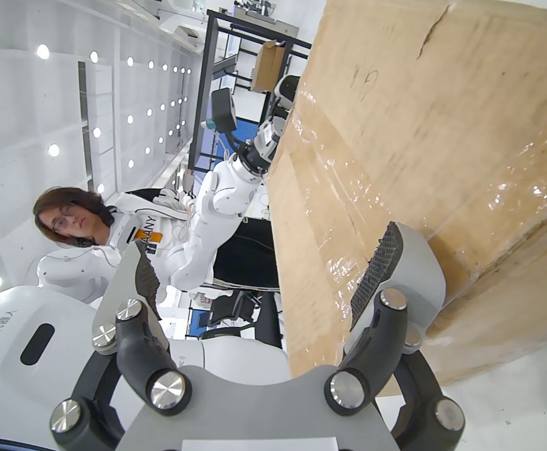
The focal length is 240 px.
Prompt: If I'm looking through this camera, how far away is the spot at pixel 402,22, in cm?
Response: 12.5

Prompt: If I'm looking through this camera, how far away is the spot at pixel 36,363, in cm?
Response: 32.1

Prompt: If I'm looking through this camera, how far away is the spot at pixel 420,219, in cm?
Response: 11.2

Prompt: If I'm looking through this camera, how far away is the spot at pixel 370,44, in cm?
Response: 15.1

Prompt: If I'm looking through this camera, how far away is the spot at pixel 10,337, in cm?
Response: 32.2

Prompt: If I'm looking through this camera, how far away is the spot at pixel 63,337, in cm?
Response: 36.7

